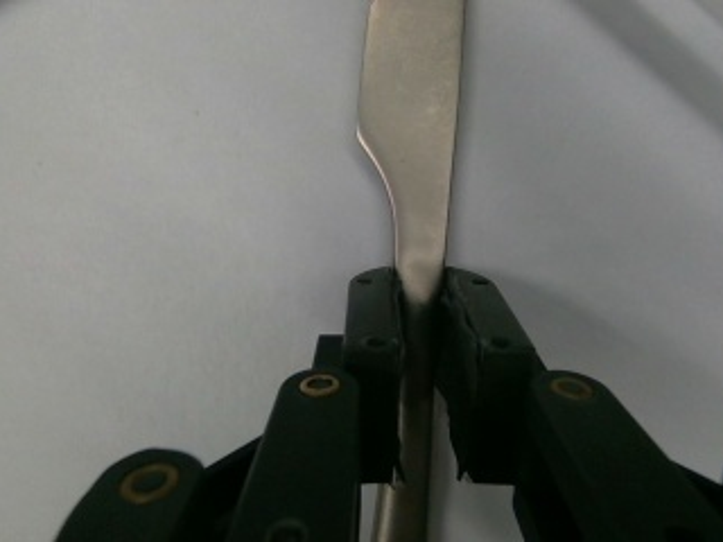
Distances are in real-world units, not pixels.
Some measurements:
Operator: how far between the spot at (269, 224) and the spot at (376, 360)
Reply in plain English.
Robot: Taking depth into account, the spot at (269, 224) and the spot at (376, 360) are 5.0 cm apart.
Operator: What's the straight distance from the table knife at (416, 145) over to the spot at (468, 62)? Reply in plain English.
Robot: Straight-line distance, the table knife at (416, 145) to the spot at (468, 62): 2.2 cm.
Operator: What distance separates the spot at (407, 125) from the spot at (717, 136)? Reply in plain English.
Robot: In the real scene, the spot at (407, 125) and the spot at (717, 136) are separated by 6.9 cm, point to point.
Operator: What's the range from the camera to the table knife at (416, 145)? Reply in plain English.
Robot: The table knife at (416, 145) has a depth from the camera of 8.7 cm.
